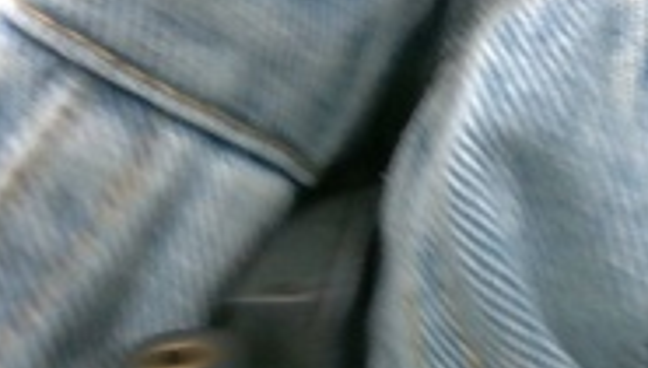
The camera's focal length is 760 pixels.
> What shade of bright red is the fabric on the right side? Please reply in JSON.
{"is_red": false, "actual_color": "light, faded blue"}
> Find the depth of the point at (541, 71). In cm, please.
7.5 cm.
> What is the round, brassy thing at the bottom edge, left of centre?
Probably a metal button
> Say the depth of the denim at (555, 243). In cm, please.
7.7 cm.
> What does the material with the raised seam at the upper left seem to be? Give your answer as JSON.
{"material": "denim"}
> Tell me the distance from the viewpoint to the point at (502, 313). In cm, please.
7.5 cm.
